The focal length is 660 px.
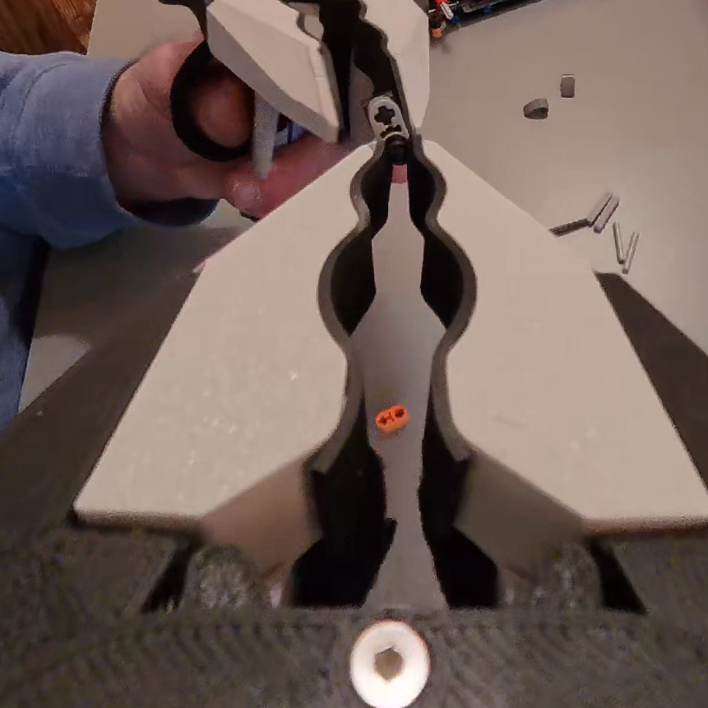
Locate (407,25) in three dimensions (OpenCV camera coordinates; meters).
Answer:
(0.016, -0.099, 0.180)

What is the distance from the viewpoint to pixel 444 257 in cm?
9.9

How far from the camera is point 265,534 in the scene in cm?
7.4

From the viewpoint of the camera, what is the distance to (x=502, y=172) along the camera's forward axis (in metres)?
0.372

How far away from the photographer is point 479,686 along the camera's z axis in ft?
0.179

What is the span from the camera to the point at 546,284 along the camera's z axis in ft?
0.300

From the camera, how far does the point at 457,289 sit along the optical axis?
9.7cm

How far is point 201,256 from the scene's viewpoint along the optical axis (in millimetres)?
396

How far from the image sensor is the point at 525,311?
0.087 metres

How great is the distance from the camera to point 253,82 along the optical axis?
17.1cm

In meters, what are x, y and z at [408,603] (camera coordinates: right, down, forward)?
(0.025, 0.097, 0.304)
